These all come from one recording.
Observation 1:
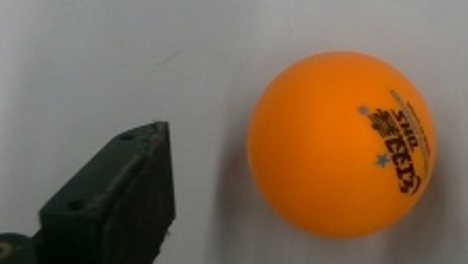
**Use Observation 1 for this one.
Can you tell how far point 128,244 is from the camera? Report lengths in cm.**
7.5

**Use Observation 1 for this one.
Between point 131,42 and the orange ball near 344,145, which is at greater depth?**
point 131,42

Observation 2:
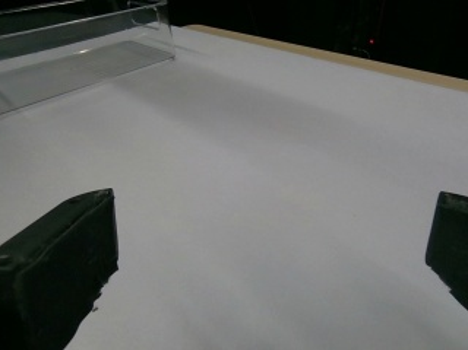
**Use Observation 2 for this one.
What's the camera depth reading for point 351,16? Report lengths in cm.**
145.2

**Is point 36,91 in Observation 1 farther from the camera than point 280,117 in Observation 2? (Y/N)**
N

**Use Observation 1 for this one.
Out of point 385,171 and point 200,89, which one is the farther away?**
point 200,89

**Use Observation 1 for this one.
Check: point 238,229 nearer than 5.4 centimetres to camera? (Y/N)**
N

